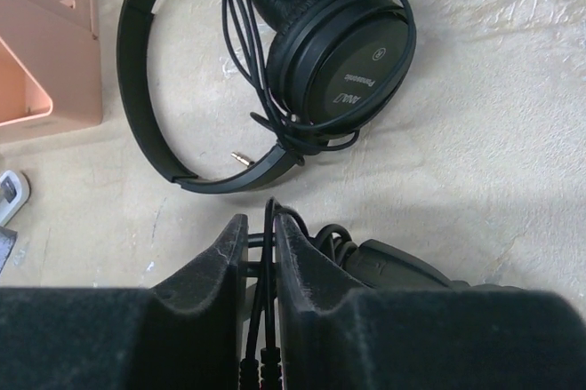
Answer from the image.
### If we only count the gripper's forward direction, how far is the slim all-black headphones located at (330, 76) from the fingertips? Use inches. Digits only.
2.3

### Which direction and how far sideways to align the fingertips with the slim all-black headphones located at (330, 76)? Use inches. Digits only. Positive means right.
1.2

